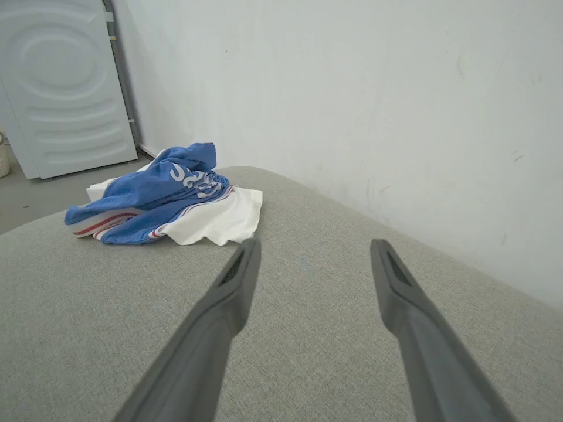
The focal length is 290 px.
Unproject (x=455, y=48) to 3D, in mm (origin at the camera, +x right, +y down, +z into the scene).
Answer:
(249, -235, 384)

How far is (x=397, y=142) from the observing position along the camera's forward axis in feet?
1.66

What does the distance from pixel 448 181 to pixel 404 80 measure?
185 mm

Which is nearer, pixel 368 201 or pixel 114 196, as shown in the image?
pixel 114 196

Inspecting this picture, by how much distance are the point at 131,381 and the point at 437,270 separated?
0.33 metres

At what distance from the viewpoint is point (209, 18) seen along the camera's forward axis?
822 millimetres

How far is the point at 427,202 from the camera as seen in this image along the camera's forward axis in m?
0.50

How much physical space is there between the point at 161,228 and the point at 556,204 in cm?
51.1

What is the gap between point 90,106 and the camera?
1388 millimetres

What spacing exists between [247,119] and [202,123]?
297 millimetres

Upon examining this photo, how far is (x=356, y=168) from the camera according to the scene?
23.63 inches

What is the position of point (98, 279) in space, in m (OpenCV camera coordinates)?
(-0.189, 0.071, 0.322)

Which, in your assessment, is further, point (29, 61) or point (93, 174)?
point (93, 174)

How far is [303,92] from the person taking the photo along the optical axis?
2.116 ft

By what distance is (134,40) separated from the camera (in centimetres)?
129.3

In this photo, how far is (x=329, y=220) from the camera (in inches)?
17.08

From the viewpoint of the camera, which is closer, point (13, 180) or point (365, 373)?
point (365, 373)

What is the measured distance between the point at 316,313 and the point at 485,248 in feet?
1.15

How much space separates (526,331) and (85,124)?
1.70 m

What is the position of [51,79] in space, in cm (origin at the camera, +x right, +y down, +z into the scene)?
(-93.8, -54.0, 125.9)

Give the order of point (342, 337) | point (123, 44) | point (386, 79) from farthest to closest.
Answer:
point (123, 44), point (386, 79), point (342, 337)

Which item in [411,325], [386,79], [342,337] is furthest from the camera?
[386,79]

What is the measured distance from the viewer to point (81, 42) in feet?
4.13
